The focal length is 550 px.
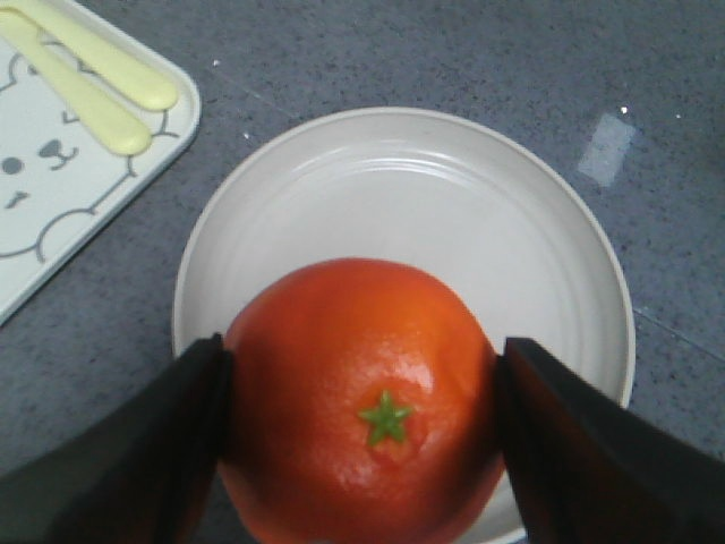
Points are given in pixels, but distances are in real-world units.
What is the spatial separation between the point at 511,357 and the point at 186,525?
0.067 metres

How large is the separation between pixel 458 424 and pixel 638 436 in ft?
0.113

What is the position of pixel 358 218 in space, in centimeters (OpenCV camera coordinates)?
(-0.3, -1.4, 27.6)

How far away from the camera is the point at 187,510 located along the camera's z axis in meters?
0.096

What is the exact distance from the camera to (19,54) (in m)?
0.294

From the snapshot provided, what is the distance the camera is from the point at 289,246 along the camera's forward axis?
264mm

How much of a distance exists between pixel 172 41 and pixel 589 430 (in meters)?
0.309

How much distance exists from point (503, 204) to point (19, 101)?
251 millimetres

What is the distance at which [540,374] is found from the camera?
0.320 ft

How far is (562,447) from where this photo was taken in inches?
3.46

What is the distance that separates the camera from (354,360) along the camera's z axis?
10.4 centimetres

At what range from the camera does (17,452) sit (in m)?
0.219

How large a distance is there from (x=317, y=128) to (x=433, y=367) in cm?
18.7

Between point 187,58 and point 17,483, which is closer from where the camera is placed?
point 17,483

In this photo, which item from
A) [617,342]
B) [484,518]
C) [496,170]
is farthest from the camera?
[496,170]

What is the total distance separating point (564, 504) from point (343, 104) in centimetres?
25.8

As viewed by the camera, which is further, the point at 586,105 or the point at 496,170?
the point at 586,105

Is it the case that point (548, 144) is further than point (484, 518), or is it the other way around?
point (548, 144)

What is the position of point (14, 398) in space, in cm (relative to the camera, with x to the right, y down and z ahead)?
(-14.2, 6.1, 22.7)

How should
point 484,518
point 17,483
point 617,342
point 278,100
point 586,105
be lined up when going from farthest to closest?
point 586,105 > point 278,100 > point 617,342 > point 484,518 > point 17,483

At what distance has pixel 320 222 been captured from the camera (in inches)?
10.70

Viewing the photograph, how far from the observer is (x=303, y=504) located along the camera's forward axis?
0.099m

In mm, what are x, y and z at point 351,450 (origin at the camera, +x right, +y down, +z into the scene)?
(-2, 36, 98)
